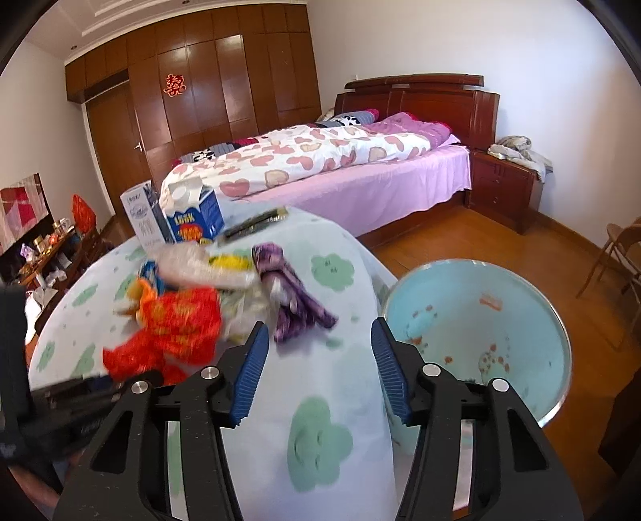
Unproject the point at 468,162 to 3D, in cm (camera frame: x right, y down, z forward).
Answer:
(110.2, -73.1, 145.0)

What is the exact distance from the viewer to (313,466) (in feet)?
0.380

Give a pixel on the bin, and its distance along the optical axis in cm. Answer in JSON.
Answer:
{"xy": [477, 325], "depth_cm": 29.7}

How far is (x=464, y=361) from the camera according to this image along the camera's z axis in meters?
0.331

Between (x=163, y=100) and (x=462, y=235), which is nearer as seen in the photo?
(x=462, y=235)

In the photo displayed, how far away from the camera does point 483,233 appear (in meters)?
1.354

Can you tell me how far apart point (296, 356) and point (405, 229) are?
54.06 inches

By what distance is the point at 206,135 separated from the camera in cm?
276.3

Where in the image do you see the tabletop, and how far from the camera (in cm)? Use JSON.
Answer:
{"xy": [305, 361], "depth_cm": 18.2}

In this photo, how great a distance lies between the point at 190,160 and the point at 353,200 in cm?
134.2

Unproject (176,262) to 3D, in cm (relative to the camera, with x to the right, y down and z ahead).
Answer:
(-12.5, -0.1, 19.5)

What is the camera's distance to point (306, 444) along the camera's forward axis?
0.127 metres

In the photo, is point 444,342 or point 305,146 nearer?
point 444,342

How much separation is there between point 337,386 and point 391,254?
3.988ft

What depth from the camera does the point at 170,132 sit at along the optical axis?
97.93 inches

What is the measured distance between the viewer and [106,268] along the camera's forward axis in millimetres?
368

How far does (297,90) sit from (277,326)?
12.667ft

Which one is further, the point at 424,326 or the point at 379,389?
the point at 424,326

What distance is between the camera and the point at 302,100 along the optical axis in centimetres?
315.0
